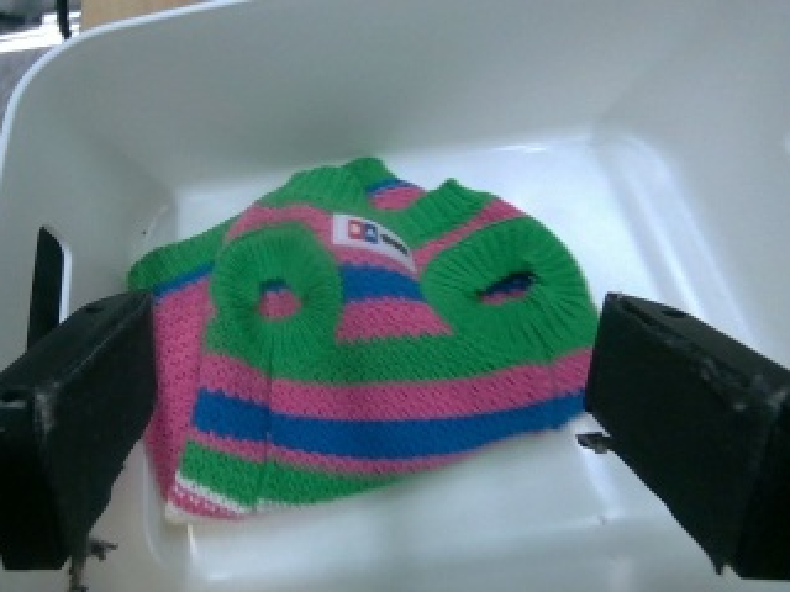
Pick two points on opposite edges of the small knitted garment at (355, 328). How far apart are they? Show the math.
Actual size ~ 12.6 cm
Edge pixels: (308, 171), (399, 476)
Size in the image = sqrt((399 - 308)**2 + (476 - 171)**2) = 318 px
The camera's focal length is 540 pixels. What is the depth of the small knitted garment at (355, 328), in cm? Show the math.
Distance = focal length * actual size / size in the image = 540 * 12.6 / 318 = 21.4 cm
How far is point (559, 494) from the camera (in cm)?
20.3
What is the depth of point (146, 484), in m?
0.211
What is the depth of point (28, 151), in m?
0.180
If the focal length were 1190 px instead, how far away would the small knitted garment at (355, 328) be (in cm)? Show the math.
Distance = focal length * actual size / size in the image = 1190 * 12.6 / 318 = 47.2 cm
